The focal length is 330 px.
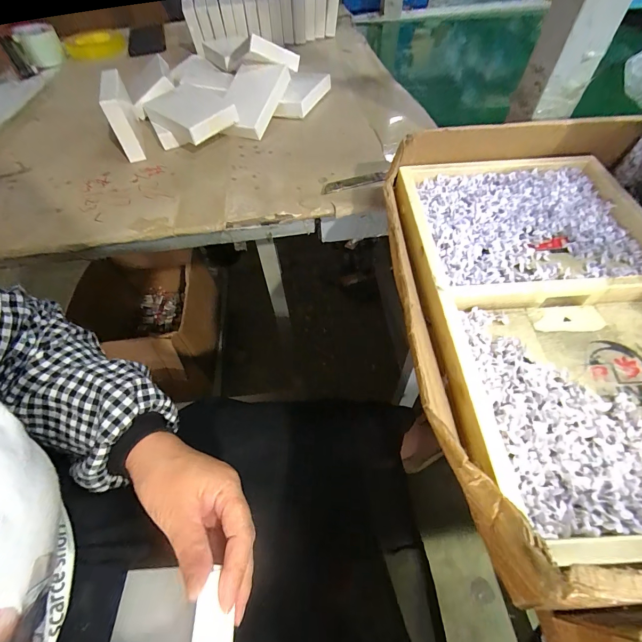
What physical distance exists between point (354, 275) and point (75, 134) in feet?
2.852

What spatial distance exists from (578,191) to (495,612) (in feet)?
2.839

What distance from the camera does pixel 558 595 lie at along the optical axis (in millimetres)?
134

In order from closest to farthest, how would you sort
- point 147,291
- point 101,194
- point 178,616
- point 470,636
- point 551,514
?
point 551,514, point 178,616, point 101,194, point 470,636, point 147,291

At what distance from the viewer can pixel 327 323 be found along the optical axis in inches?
46.68

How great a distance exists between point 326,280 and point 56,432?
3.490ft

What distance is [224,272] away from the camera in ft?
4.198

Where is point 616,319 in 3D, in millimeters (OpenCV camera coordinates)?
(219, -1, 244)

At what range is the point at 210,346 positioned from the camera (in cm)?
109.0

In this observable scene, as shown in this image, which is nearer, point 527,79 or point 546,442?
point 546,442

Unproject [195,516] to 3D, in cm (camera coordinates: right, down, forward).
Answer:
(-8.6, 13.4, 22.6)

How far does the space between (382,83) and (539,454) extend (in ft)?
1.898

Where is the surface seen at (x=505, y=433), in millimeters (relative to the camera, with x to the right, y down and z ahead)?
(109, 66, 194)

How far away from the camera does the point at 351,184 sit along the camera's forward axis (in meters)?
0.371

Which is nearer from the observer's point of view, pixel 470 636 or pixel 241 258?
pixel 470 636

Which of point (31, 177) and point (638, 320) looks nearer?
point (638, 320)

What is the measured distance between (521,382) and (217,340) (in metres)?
0.998

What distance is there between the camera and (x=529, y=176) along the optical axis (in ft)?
1.043

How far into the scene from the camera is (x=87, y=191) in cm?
40.2

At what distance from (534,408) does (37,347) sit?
14.74 inches

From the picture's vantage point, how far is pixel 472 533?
2.669 ft

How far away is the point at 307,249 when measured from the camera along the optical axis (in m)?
1.254

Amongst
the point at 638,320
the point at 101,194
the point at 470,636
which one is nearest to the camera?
the point at 638,320
